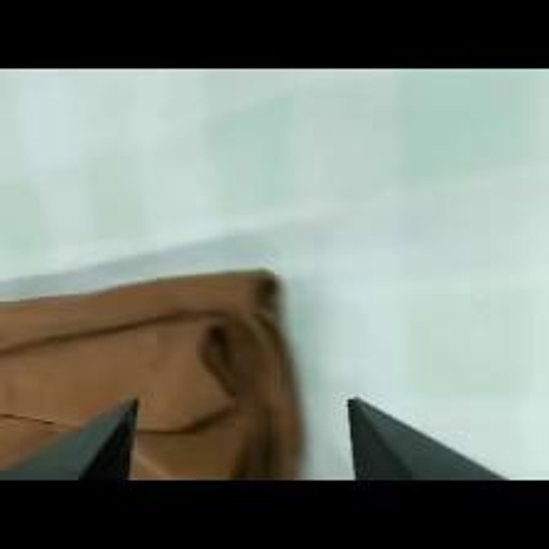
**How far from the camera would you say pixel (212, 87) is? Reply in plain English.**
It's about 227 millimetres away.

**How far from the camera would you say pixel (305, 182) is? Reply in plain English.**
It's about 217 millimetres away.

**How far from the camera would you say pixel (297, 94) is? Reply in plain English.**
It's about 208 millimetres away.

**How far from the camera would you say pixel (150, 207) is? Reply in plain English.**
It's about 265 millimetres away.

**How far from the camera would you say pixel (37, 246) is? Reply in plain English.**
It's about 322 millimetres away.

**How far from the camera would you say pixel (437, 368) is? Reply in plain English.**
It's about 208 millimetres away.

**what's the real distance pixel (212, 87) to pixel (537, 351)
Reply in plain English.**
Straight line: 156 millimetres.

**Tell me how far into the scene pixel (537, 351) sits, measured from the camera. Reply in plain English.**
That's 186 millimetres.

